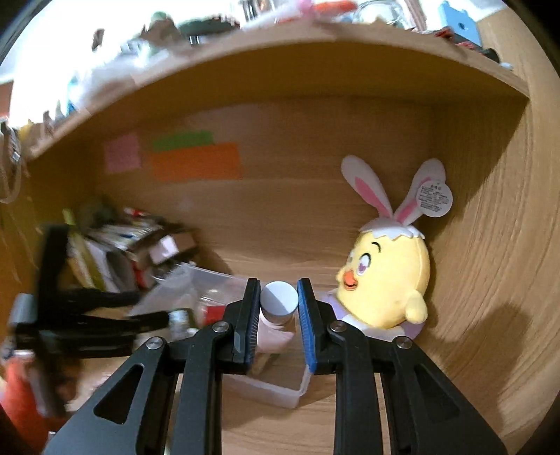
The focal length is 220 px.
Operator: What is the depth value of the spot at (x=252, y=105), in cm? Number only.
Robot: 30.4
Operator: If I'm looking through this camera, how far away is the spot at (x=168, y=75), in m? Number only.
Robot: 0.115
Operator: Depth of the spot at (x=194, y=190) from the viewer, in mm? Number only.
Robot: 395
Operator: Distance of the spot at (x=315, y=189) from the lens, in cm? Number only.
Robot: 34.7
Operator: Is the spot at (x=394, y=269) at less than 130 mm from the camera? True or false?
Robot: False
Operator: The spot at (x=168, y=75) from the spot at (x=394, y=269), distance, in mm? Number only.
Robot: 296
